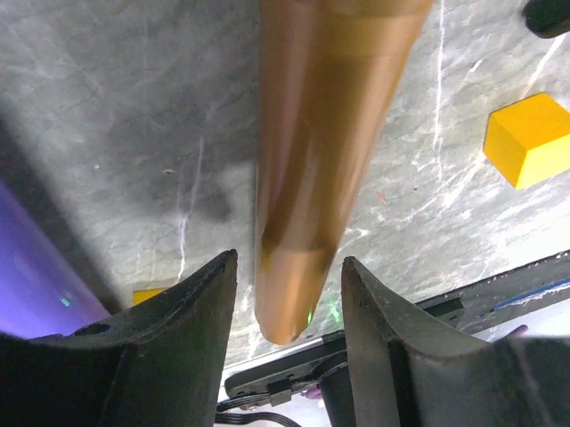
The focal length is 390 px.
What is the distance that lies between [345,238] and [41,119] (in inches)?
5.40

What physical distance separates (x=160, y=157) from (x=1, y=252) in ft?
0.167

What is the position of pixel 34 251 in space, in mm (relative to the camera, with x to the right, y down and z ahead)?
(-74, 11, 117)

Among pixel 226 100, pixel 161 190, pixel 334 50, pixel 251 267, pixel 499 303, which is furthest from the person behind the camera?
pixel 499 303

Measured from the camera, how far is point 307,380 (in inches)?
12.92

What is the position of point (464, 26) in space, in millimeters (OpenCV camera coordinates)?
(59, -61, 122)

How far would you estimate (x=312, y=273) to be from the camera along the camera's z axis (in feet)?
0.510

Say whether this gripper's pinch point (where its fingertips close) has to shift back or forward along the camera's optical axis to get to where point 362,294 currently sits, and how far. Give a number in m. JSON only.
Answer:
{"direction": "back", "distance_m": 0.049}

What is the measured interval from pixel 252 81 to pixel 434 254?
0.173 meters

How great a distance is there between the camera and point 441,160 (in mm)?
170

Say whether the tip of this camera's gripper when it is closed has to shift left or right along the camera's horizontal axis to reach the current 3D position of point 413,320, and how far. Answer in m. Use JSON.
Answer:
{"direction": "right", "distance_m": 0.026}

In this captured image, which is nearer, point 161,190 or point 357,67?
point 357,67

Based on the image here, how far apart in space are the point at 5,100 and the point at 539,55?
6.91 inches

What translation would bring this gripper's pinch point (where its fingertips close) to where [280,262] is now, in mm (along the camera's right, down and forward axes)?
(-4, 1, 0)

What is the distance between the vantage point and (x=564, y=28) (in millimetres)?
115

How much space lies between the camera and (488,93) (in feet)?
0.481

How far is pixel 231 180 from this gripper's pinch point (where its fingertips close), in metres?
0.038

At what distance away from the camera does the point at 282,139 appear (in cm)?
11.2

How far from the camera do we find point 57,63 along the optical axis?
0.100m

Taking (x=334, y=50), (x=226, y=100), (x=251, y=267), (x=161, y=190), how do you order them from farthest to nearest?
(x=251, y=267) → (x=161, y=190) → (x=226, y=100) → (x=334, y=50)

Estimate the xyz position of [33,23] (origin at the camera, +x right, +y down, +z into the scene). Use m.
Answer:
(-0.059, -0.044, 0.092)

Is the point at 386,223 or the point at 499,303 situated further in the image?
the point at 499,303

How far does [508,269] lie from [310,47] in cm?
28.1

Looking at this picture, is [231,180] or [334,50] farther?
[231,180]

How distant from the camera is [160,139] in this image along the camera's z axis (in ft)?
0.408

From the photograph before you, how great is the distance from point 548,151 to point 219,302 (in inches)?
5.30

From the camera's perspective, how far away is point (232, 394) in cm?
30.3
